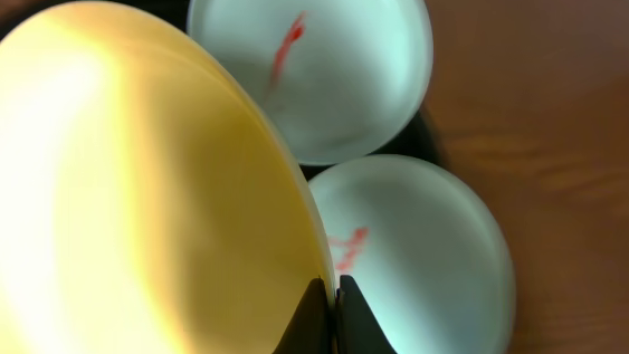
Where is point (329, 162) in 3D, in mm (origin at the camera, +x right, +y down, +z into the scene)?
(11, -11, 272)

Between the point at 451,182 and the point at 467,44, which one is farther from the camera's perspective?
the point at 467,44

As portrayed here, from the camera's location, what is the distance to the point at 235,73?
0.27m

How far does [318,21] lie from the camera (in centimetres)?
28.6

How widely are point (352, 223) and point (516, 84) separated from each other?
0.27 m

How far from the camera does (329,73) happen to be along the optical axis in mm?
289

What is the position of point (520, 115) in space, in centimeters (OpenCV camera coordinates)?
(22.5, -6.7, 38.9)

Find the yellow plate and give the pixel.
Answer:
(125, 198)

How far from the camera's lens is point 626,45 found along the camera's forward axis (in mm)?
483

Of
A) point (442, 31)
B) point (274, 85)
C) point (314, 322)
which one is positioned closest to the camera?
point (314, 322)

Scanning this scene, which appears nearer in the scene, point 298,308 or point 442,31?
point 298,308

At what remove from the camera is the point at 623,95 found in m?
0.46

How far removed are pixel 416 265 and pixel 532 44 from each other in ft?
1.03

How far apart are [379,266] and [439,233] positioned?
5.7cm

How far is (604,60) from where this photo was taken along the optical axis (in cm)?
46.0

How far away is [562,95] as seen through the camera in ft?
1.38

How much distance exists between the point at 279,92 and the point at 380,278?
16.3 cm

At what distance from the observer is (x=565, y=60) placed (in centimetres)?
43.3
